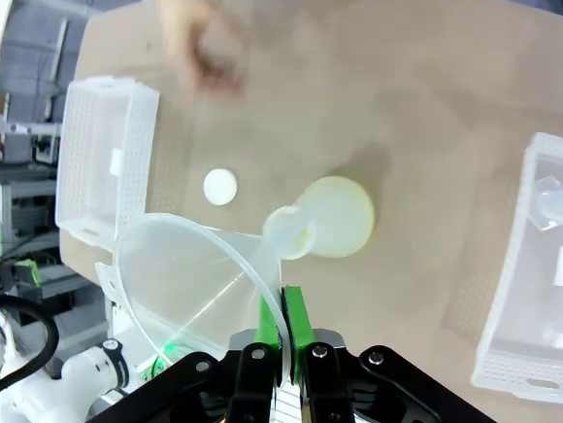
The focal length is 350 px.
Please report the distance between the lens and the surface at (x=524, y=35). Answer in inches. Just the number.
13.1
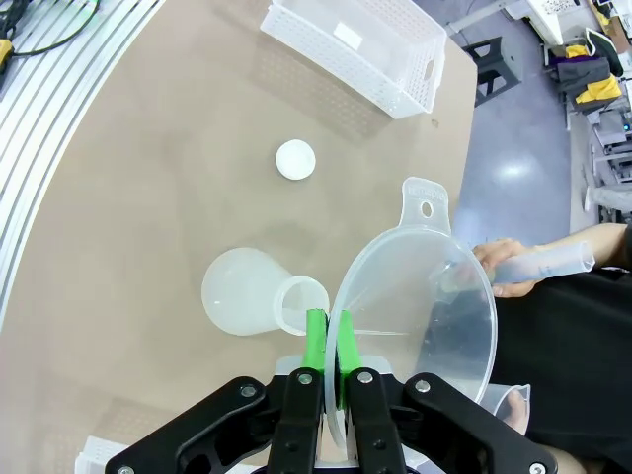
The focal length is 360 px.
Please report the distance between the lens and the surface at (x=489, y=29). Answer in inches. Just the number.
96.0
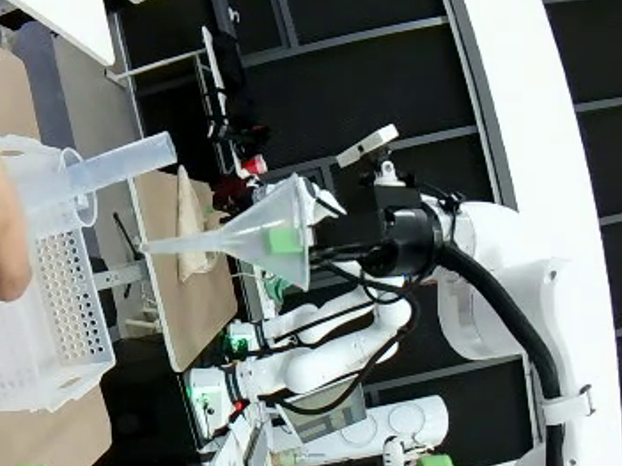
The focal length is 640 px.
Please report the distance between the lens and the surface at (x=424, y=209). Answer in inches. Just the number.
25.3
